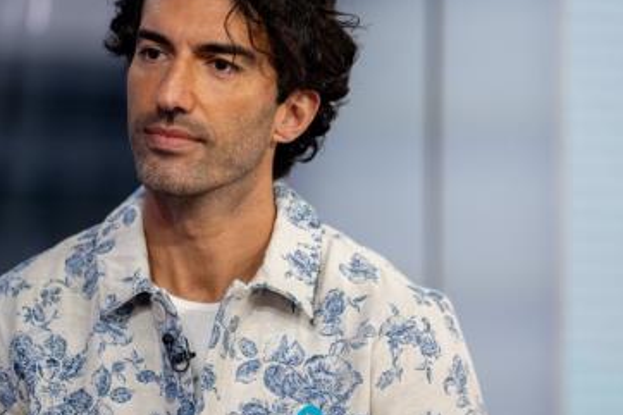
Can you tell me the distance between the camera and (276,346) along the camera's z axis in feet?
13.3

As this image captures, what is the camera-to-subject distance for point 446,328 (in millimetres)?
4130

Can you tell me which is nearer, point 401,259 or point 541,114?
point 541,114

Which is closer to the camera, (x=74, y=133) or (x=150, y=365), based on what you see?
(x=150, y=365)

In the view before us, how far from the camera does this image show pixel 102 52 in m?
7.42

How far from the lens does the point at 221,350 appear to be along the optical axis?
158 inches

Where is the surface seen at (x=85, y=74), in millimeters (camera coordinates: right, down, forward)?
(-535, -313, 7416)

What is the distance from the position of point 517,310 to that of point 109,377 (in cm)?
276

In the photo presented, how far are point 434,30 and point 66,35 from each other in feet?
3.09

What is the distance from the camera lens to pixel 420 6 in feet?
25.5

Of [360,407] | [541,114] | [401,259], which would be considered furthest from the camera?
[401,259]

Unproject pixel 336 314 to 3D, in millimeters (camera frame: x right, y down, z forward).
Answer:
(33, 139, 4095)

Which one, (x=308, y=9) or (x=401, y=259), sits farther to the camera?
(x=401, y=259)

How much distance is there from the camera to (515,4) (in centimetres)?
675

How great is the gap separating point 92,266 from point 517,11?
2.65 m

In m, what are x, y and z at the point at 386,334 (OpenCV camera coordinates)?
(0.10, 0.16, 4.03)

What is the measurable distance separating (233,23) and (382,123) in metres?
3.68

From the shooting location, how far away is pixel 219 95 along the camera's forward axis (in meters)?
4.06

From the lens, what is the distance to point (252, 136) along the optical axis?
13.5 ft

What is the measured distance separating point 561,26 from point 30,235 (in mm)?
1596

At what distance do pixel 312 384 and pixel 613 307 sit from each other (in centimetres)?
247

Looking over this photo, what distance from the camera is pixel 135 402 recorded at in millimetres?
4011

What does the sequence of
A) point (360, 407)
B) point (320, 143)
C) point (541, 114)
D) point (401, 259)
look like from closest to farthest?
point (360, 407) → point (320, 143) → point (541, 114) → point (401, 259)
